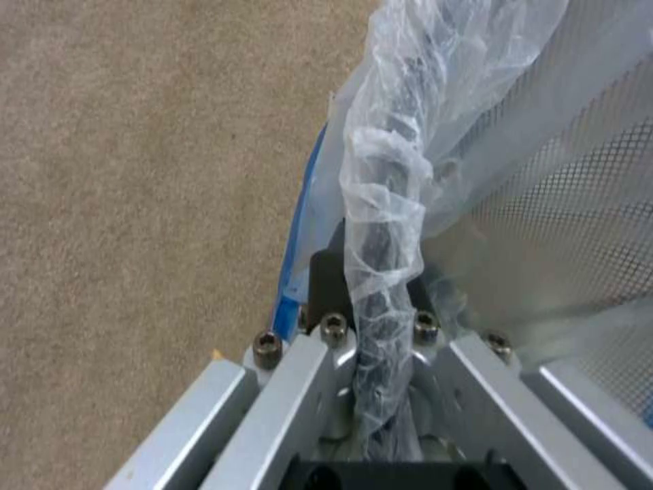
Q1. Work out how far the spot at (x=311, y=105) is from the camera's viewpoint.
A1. Depth: 399 millimeters.

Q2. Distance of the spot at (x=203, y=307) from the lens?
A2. It's 330 millimeters away.

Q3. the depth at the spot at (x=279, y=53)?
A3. Estimated at 402 millimeters.

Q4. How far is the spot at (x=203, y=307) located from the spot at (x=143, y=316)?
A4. About 55 millimeters, straight-line.

